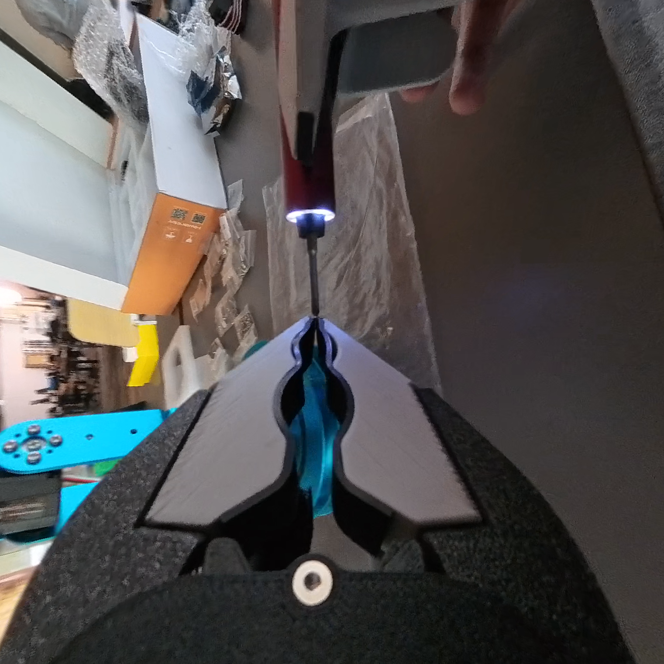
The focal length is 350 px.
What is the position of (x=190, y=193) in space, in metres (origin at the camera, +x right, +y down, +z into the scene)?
(-0.173, -0.165, 0.430)

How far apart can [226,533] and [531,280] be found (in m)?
0.182

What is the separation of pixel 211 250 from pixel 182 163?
0.354 ft

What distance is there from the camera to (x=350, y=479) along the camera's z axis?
0.070 meters

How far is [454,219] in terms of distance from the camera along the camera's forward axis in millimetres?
217

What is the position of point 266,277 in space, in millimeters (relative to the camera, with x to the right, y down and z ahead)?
(-72, -57, 384)

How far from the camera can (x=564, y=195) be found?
176 millimetres

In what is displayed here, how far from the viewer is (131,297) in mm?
561

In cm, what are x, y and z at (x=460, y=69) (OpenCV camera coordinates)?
(6.0, -12.4, 18.0)

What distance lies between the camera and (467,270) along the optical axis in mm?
209

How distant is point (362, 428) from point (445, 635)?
4.2 centimetres

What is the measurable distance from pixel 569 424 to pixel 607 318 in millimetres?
50

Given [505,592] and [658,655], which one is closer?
[505,592]

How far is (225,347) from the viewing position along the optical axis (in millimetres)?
456

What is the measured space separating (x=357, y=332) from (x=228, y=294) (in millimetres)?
232

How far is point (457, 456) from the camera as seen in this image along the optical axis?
0.248ft

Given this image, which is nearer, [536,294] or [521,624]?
[521,624]

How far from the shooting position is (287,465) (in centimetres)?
7.2

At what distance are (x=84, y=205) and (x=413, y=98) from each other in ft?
2.177

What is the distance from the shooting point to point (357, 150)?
0.282 meters
